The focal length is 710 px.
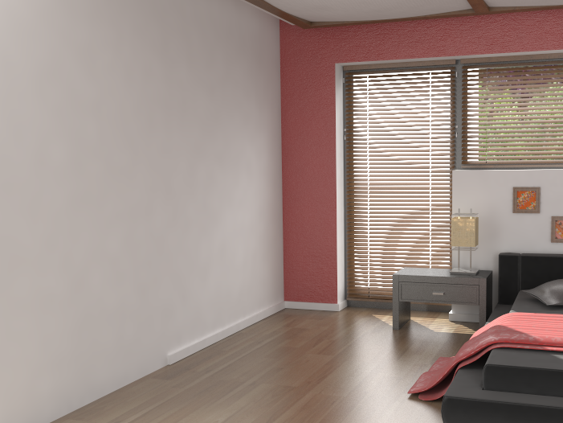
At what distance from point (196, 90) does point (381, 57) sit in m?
1.74

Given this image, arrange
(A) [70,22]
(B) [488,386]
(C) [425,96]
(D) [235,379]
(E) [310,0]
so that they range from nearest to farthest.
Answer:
(B) [488,386] → (A) [70,22] → (D) [235,379] → (E) [310,0] → (C) [425,96]

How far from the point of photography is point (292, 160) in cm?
618

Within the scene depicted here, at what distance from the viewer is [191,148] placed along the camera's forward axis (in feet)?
15.8

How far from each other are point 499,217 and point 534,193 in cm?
32

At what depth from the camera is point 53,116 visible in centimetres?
359

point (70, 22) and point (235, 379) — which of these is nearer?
point (70, 22)

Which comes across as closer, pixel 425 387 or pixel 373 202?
pixel 425 387

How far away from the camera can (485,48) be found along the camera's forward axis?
5487mm

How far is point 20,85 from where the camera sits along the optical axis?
3.39 m

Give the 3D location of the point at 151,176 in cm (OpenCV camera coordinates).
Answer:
(-78, -21, 438)

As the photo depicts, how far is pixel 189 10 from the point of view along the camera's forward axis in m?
4.77

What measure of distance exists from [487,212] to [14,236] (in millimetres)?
3521

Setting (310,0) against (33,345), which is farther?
(310,0)

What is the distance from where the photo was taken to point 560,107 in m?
5.47

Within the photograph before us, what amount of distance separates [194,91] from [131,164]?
893 millimetres

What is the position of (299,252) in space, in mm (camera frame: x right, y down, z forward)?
(162, 361, 6210)

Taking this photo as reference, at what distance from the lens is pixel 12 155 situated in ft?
11.0

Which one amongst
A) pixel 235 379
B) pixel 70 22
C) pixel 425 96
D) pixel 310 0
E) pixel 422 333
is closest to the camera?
pixel 70 22

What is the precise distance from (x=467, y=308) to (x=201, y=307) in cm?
213

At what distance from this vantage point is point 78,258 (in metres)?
3.77

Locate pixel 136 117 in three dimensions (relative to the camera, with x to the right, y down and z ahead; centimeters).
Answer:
(-84, -54, 423)

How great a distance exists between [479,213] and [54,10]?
134 inches
